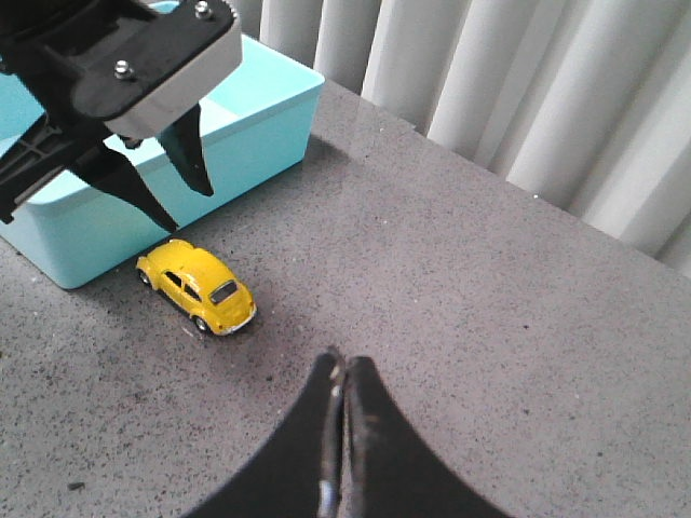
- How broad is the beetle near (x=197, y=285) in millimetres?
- 49mm
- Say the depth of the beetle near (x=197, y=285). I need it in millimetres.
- 408mm
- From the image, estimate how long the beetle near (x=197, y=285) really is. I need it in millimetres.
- 101mm
